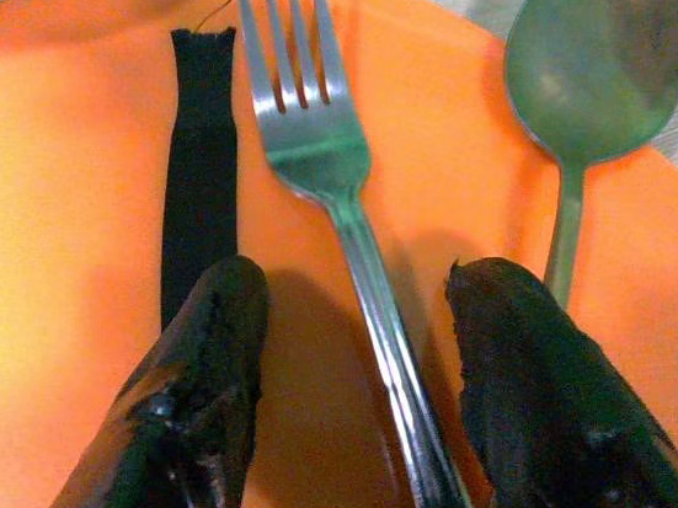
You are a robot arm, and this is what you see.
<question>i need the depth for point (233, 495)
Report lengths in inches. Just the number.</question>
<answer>2.8</answer>
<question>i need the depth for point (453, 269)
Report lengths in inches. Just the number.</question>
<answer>4.2</answer>
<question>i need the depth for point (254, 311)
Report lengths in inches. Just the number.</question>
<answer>3.7</answer>
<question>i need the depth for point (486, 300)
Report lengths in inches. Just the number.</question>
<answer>3.5</answer>
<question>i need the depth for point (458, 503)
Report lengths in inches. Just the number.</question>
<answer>3.4</answer>
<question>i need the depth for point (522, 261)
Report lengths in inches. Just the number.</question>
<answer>4.4</answer>
